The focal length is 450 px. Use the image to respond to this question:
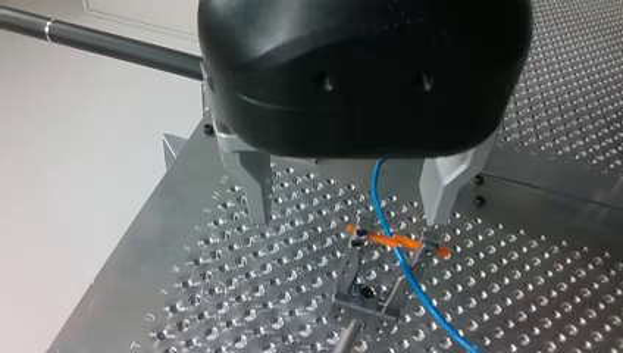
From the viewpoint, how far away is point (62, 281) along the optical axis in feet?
3.578

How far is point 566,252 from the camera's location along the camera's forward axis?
0.403 metres

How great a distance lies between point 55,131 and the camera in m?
1.385

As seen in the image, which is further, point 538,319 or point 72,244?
point 72,244

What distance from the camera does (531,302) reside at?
36.0 centimetres

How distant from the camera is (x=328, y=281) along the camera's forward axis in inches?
13.48

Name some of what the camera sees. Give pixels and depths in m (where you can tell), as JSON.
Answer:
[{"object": "blue cable", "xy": [379, 214]}, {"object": "clip", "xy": [397, 241], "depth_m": 0.168}]

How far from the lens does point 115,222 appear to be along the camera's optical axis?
1.212 m

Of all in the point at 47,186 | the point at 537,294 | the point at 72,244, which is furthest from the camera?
the point at 47,186

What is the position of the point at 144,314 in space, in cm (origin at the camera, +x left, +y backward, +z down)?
(11.7, -30.4, 8.4)

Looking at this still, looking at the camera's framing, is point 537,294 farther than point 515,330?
Yes

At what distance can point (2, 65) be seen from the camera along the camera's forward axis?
5.104ft

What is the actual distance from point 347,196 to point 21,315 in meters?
0.980

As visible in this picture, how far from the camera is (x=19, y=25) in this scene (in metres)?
0.577

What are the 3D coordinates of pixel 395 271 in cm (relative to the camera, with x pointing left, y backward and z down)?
(-6.4, -36.1, 6.5)

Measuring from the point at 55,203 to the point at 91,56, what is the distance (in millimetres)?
696

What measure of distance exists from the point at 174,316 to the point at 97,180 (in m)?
1.128

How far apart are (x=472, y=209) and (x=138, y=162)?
1.162m
